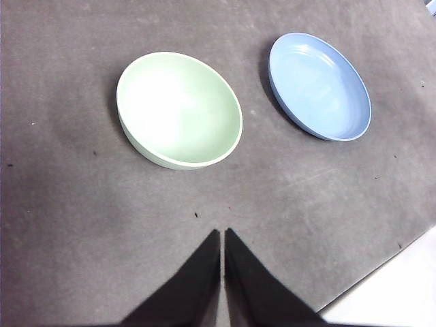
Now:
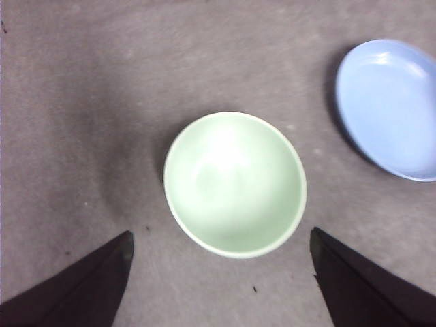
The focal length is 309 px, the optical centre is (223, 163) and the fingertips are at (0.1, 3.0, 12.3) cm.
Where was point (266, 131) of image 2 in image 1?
[209, 76]
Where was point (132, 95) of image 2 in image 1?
[86, 41]
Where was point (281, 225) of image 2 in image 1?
[220, 151]
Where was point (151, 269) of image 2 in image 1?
[96, 188]
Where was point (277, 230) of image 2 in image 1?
[216, 154]
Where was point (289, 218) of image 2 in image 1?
[228, 145]
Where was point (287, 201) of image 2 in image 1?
[226, 134]
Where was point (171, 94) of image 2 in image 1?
[123, 46]
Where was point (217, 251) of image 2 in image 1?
[159, 156]
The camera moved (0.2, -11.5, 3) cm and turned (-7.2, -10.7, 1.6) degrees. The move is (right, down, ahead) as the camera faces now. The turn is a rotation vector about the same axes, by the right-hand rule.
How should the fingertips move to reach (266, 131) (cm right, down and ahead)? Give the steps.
Match in image 1: (209, 76)
Lens distortion: small
Corrected for the turn = (209, 76) rotated by (7.2, 10.7, -1.6) degrees = (265, 31)
Disparity in y = 31 - 131 = -100 px
Pixels from centre = 31 - 163 = -132 px
Depth = (focal length · move down - pixels from centre · move ahead) / disparity = (309 · (-11.5) - (-132) · 3) / (-100) = (-3553.5 - (-396)) / (-100) = -3157.5 / (-100) = 31.6 cm
Right of the camera = (x - centre x) · depth / focal length = (266 - 223) · 31.6 / 309 = 4.4 cm
Down from the camera = (y - centre y) · depth / focal length = (131 - 163) · 31.6 / 309 = -3.3 cm
From the fingertips = (right, down, depth) - fingertips = (4.4, -3.3, 31.6) - (0.1, 3.0, 12.3) = (4.3, -6.3, 19.3) cm
Between the fingers? no
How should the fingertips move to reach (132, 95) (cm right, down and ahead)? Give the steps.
Match in image 1: (86, 41)
Lens distortion: small
Corrected for the turn = (86, 41) rotated by (7.2, 10.7, -1.6) degrees = (141, 6)
Disparity in y = 6 - 95 = -89 px
Pixels from centre = 6 - 163 = -157 px
Depth = (focal length · move down - pixels from centre · move ahead) / disparity = (309 · (-11.5) - (-157) · 3) / (-89) = (-3553.5 - (-471)) / (-89) = -3082.5 / (-89) = 34.6 cm
Right of the camera = (x - centre x) · depth / focal length = (132 - 223) · 34.6 / 309 = -10.2 cm
Down from the camera = (y - centre y) · depth / focal length = (95 - 163) · 34.6 / 309 = -7.6 cm
From the fingertips = (right, down, depth) - fingertips = (-10.2, -7.6, 34.6) - (0.1, 3.0, 12.3) = (-10.3, -10.6, 22.3) cm
Between the fingers? no
